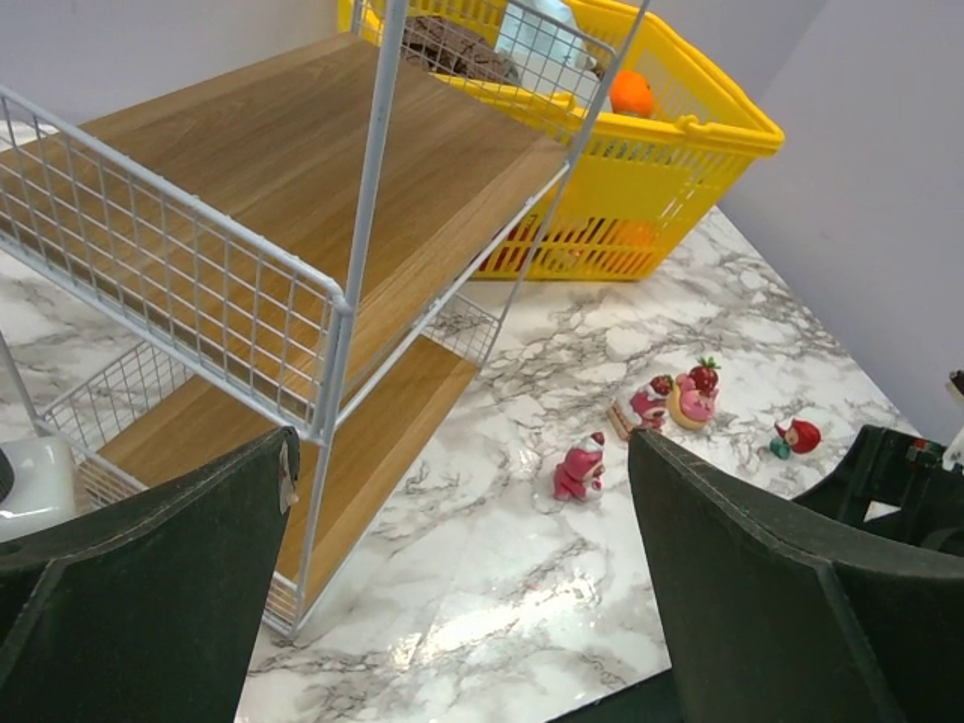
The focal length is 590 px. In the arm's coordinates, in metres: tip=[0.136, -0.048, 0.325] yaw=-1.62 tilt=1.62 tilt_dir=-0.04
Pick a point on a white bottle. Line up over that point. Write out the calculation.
White bottle: at (24, 482)
Spot straight below the gripper: (323, 721)
Offset right in the image ≈ -0.154 m
Offset up in the image ≈ 0.048 m
Image right, in the arm's axes = (cos(yaw), sin(yaw)) = (cos(-1.62), sin(-1.62)) = (-0.049, -0.999)
Image up, in the arm's axes = (-sin(yaw), cos(yaw)) = (0.999, -0.049)
Move = offset right · image right + offset up · image up = -0.154 · (-0.049, -0.999) + 0.048 · (0.999, -0.049) = (0.055, 0.151) m
Target = tip + move = (0.136, -0.048) + (0.055, 0.151) = (0.191, 0.103) m
Length of the move = √(0.055² + 0.151²) = 0.161 m
Lined up before moving (within 0.02 m)? 0.161 ≥ 0.02, so no
